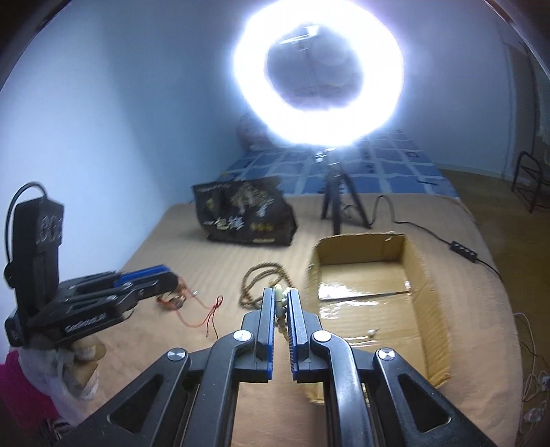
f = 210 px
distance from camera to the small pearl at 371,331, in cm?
26.4 centimetres

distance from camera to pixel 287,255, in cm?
43.8 centimetres

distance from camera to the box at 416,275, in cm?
27.8 centimetres

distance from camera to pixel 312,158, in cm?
90.0 centimetres

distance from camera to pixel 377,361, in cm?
6.4 centimetres

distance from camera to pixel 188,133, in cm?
77.7 centimetres

